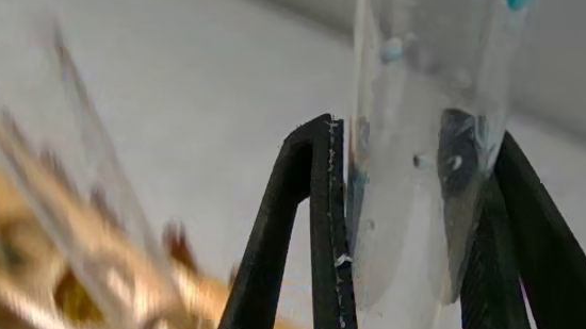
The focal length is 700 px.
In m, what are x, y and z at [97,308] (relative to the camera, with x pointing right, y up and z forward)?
(-0.056, -0.042, 0.205)

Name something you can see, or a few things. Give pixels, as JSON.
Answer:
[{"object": "blue tube", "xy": [437, 95]}]

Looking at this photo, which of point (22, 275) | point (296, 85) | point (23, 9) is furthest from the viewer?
point (23, 9)

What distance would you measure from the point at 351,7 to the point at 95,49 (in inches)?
5.83

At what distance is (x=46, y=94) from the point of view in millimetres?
381

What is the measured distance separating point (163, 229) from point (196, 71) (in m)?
0.10

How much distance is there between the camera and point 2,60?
40.1cm

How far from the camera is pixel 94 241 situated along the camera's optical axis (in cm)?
21.5

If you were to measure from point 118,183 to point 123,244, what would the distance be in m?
0.12

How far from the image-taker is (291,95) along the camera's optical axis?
0.37 metres

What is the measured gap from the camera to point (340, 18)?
0.37m

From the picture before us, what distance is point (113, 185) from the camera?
335mm

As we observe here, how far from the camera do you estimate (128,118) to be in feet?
1.20

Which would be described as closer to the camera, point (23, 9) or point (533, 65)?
point (533, 65)

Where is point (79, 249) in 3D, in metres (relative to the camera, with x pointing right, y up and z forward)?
(-0.064, -0.026, 0.213)

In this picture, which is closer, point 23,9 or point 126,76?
point 126,76

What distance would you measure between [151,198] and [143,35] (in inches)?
4.55

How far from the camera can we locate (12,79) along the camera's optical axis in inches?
15.35
